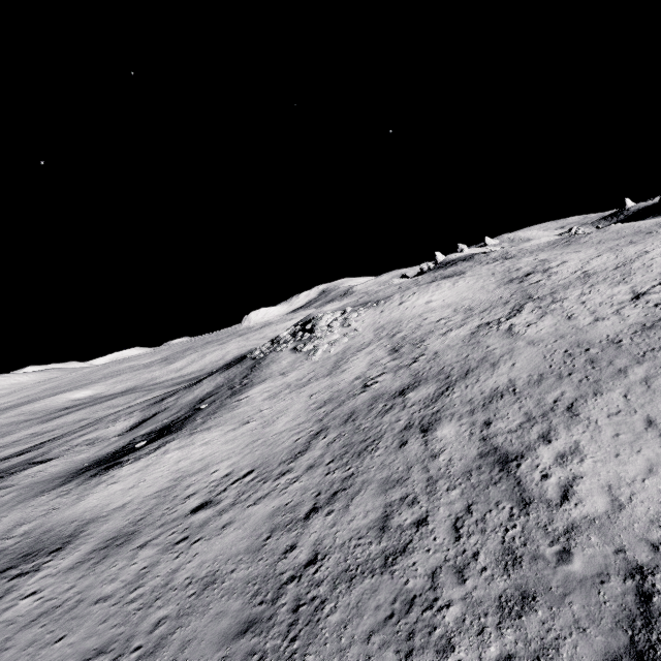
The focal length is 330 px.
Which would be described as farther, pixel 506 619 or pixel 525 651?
pixel 506 619

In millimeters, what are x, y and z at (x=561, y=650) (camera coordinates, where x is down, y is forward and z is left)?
(5777, 5973, -4172)

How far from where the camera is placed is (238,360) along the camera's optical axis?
45.9m

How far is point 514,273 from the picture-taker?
33.6 m

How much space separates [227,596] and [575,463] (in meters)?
10.9

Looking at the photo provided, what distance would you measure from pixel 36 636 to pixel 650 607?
15.6 meters

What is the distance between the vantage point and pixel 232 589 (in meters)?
9.51

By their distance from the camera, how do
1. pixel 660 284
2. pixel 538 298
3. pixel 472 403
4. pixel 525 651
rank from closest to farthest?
pixel 525 651 → pixel 472 403 → pixel 660 284 → pixel 538 298

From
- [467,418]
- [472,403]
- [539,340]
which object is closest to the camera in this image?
[467,418]

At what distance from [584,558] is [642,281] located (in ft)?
69.5

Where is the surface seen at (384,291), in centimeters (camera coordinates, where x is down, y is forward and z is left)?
(-619, 5281, -866)

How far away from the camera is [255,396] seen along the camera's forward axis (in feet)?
85.0

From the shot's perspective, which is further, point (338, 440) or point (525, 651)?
point (338, 440)

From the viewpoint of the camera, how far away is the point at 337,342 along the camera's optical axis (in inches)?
1201

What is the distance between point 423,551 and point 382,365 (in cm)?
1449

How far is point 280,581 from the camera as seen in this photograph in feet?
30.4

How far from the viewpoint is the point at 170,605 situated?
9578 mm

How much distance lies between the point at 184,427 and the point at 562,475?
22.9 meters

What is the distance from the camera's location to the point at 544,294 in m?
24.7

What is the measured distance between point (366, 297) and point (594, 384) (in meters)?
40.4

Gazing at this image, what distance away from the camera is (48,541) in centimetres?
1491

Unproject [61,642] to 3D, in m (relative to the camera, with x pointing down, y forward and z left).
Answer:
(8.83, 9.34, 7.61)

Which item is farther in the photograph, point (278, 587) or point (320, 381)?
point (320, 381)
